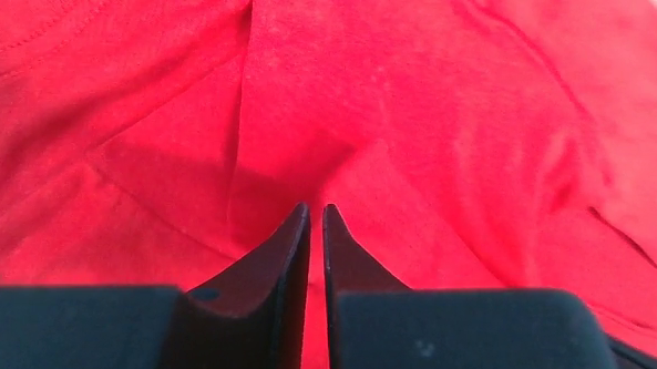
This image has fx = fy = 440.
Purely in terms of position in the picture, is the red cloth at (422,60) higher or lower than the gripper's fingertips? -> Higher.
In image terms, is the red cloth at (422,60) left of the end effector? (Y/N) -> N.
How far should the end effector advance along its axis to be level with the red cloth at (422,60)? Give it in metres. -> 0.076 m.
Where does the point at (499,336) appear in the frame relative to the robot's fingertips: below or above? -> Below.
